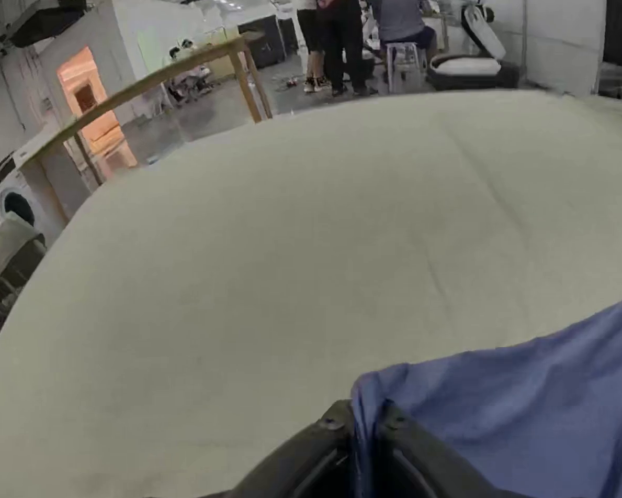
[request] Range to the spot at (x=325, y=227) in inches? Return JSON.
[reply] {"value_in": 13.4}
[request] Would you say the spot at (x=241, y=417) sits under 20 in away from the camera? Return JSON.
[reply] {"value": true}
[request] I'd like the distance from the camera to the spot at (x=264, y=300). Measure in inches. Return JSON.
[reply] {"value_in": 11.0}
